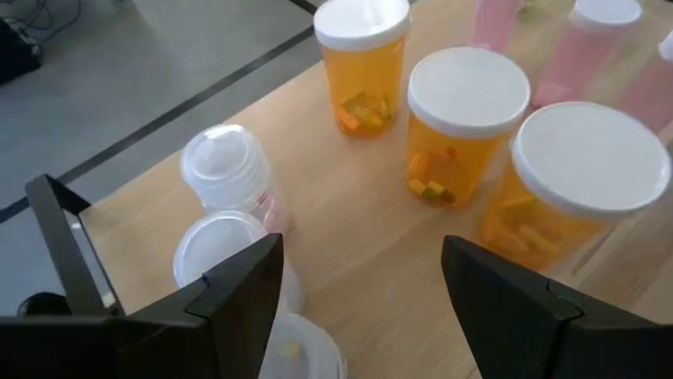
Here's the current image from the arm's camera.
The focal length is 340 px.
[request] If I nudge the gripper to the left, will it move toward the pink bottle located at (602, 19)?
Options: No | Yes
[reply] No
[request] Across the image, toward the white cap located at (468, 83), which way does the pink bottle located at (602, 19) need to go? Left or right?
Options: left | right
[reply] left
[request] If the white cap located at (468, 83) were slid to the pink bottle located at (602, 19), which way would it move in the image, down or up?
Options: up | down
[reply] up
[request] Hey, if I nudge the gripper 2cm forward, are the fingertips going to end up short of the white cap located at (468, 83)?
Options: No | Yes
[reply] Yes
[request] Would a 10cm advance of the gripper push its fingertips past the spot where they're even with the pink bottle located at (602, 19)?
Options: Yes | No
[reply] Yes
